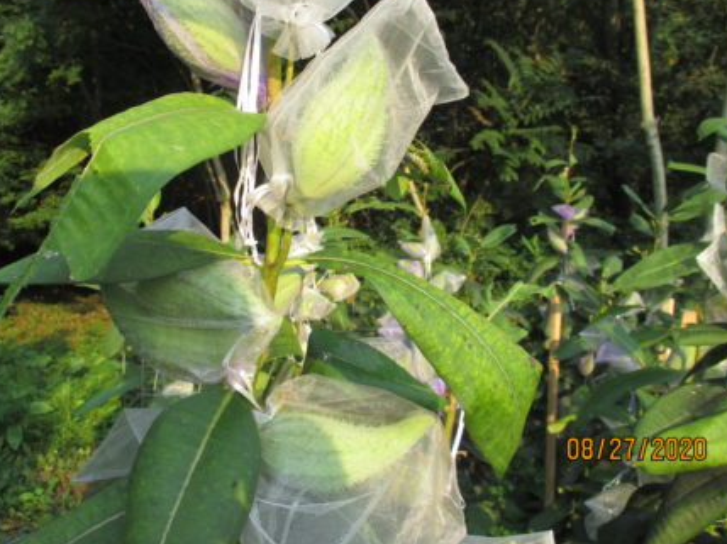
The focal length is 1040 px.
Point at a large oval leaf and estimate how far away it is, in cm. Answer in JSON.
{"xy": [55, 270], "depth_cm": 57.4}
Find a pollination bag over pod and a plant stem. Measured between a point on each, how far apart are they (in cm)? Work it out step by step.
Pollination bag over pod: pixel (355, 111), depth ≈ 54.8 cm
Plant stem: pixel (553, 394), depth ≈ 130.7 cm
Offset across the image ≈ 41.4 cm
Depth offset = 130.7 − 54.8 = 75.9 cm
Straight-line distance = √(offset across the image² + depth offset²) = √(41.4² + 75.9²) = 86.5 cm
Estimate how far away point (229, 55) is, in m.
0.571
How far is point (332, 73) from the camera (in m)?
0.547
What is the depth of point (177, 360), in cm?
56.7
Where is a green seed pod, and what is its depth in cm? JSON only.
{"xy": [197, 319], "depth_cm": 56.5}
